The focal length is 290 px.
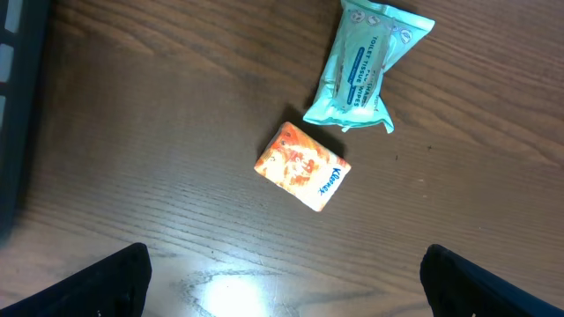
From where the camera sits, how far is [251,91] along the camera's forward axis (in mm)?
276

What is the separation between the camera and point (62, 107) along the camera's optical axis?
25.7cm

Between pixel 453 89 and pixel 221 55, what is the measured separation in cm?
24.0

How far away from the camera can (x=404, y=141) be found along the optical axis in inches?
11.74

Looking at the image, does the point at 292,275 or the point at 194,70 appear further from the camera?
the point at 292,275

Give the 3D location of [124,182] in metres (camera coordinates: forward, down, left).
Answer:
(0.270, 0.022, 0.152)

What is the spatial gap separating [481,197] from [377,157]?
5.18 inches

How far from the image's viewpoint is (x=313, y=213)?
29.4 cm

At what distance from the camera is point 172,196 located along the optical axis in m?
0.276

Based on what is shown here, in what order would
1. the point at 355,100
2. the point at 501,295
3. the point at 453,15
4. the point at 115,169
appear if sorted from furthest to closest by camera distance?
the point at 453,15
the point at 115,169
the point at 355,100
the point at 501,295

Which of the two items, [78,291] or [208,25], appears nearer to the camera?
[78,291]

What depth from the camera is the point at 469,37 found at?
0.296 metres

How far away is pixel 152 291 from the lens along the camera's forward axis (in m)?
0.282

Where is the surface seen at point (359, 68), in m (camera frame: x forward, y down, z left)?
(0.245, -0.078, -0.064)

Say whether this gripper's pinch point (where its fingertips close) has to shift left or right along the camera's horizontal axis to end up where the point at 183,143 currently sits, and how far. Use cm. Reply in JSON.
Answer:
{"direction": "left", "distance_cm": 9.5}

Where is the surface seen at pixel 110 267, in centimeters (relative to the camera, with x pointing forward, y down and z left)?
(8.0, 3.0, 4.9)

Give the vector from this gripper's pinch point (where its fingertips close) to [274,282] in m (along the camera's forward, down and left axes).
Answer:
(0.201, 0.094, 0.010)

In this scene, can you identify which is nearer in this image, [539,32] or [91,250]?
[91,250]

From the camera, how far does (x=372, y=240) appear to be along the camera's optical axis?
0.304 m

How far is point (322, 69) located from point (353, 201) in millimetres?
138

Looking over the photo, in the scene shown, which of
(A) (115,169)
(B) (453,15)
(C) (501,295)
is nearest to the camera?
(C) (501,295)

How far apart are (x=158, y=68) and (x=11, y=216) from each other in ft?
0.620

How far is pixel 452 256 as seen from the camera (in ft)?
0.265

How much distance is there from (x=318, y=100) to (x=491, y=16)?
214mm

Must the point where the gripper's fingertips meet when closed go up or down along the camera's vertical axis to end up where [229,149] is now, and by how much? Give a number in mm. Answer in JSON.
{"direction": "up", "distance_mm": 44}

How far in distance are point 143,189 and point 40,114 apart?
11.1cm

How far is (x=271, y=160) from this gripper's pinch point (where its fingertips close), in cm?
16.3
